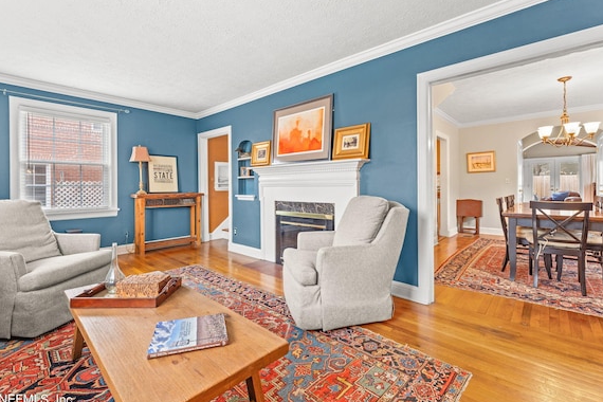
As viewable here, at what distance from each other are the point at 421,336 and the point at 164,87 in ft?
13.4

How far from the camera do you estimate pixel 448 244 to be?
17.2 ft

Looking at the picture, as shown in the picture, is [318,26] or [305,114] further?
[305,114]

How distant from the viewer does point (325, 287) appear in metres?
2.15

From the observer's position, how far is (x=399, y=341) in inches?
80.2

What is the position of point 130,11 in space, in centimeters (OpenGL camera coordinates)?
(-131, 146, -221)

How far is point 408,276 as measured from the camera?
286cm

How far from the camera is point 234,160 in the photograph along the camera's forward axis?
4.77m

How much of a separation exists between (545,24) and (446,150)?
164 inches

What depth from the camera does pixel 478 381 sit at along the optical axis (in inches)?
64.1

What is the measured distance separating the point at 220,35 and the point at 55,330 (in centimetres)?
270

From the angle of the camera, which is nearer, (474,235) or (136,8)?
(136,8)

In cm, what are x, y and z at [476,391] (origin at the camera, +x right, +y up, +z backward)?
(88, -96, -155)

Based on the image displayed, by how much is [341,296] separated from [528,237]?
8.44 feet

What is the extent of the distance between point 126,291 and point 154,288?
156 millimetres

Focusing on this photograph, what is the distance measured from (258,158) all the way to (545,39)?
3.24 meters

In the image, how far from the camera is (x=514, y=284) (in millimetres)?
3186

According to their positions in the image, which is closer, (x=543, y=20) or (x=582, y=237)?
(x=543, y=20)

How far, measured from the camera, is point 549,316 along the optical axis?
243 cm

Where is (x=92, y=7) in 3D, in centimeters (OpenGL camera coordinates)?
(-157, 145, -215)

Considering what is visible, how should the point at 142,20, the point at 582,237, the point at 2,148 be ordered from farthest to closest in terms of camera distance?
the point at 2,148
the point at 582,237
the point at 142,20

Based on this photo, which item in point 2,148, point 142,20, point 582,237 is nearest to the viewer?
point 142,20

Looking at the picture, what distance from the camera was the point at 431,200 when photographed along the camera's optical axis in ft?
8.99
